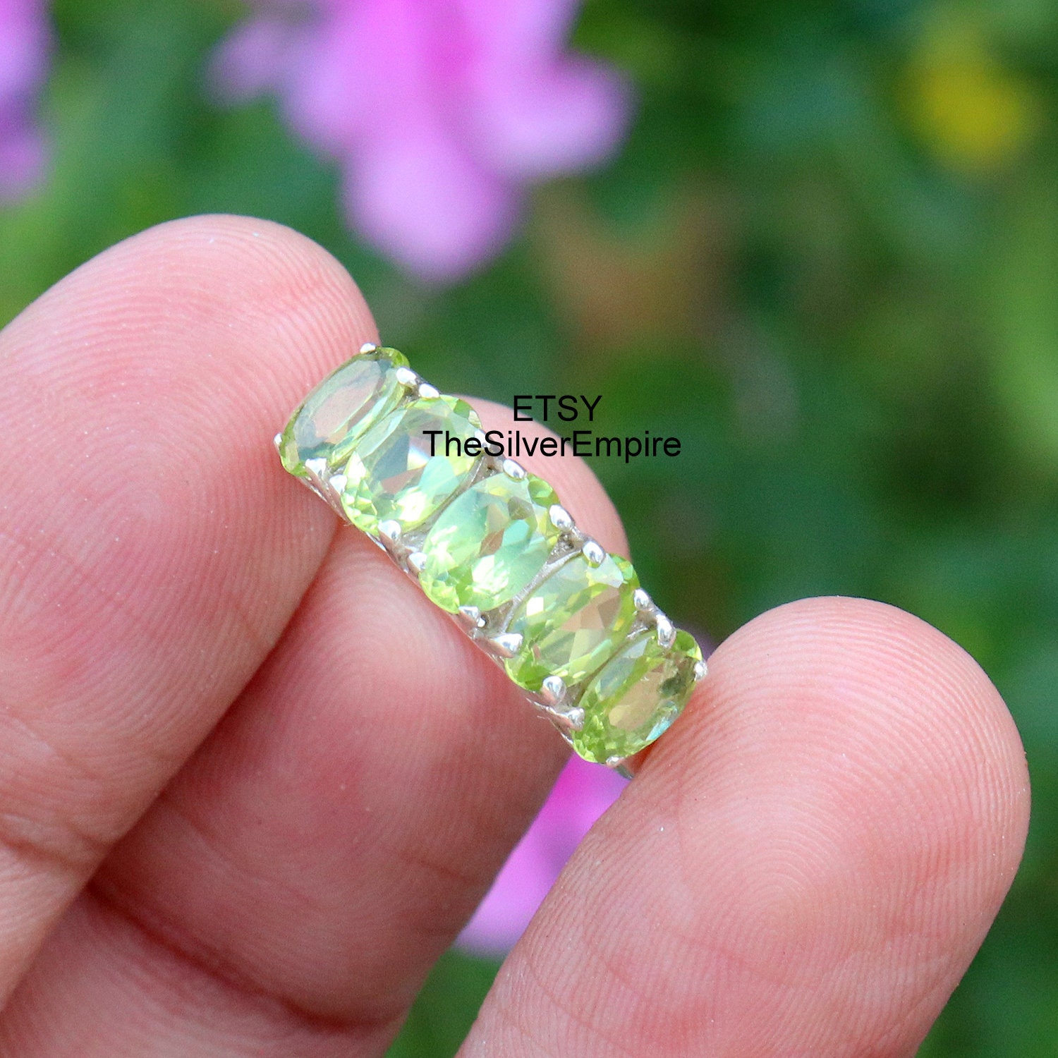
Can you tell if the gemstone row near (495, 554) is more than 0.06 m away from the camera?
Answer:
yes
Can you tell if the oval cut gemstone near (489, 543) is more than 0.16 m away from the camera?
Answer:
no
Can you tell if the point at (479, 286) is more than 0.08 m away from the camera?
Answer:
yes
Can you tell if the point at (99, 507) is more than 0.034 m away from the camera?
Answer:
yes
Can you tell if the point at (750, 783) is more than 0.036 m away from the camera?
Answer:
yes
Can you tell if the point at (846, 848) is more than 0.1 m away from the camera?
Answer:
no
